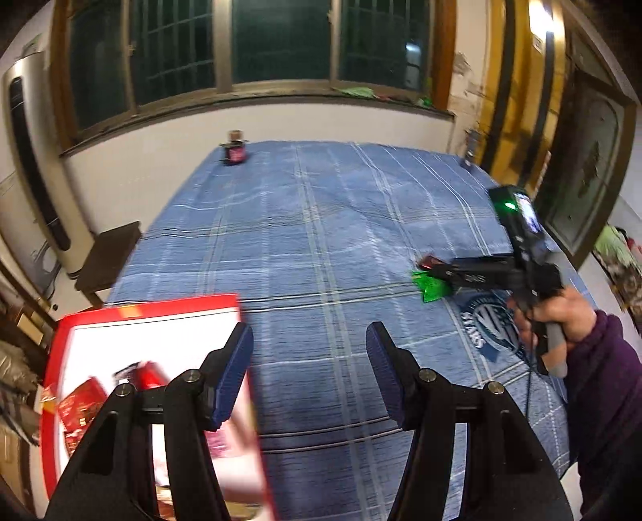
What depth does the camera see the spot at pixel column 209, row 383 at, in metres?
About 0.074 m

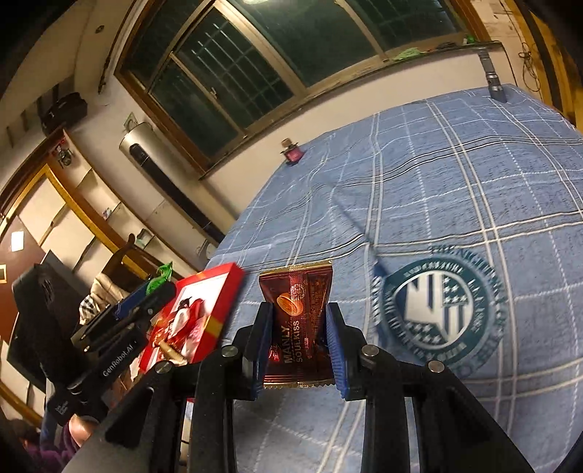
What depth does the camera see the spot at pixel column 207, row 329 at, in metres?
About 0.316 m

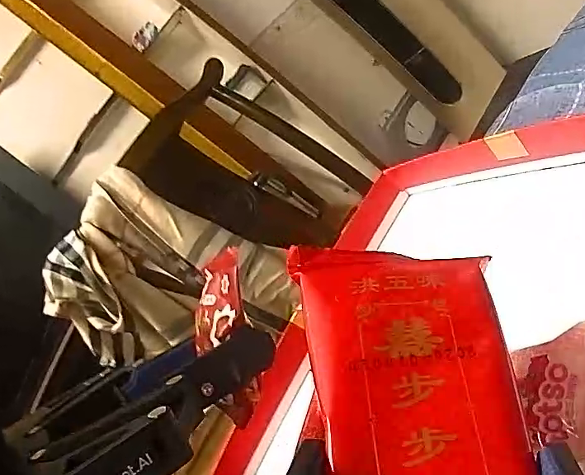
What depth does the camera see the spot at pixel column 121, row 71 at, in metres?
About 1.854 m

